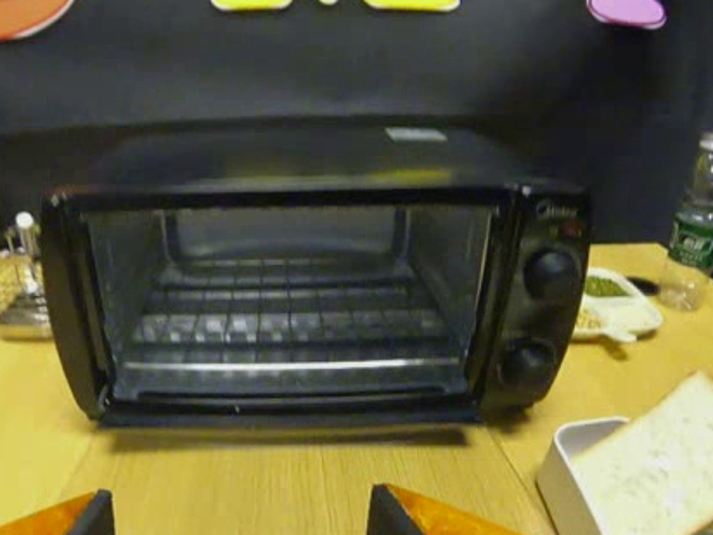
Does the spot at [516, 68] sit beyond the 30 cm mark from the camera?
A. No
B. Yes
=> B. Yes
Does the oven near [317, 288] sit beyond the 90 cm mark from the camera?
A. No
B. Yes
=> A. No
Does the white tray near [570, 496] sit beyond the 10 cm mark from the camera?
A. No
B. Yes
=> B. Yes
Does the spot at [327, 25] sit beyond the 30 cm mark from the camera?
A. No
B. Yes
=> B. Yes
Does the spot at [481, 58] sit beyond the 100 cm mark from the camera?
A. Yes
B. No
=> B. No
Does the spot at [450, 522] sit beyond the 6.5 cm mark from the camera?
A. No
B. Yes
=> B. Yes
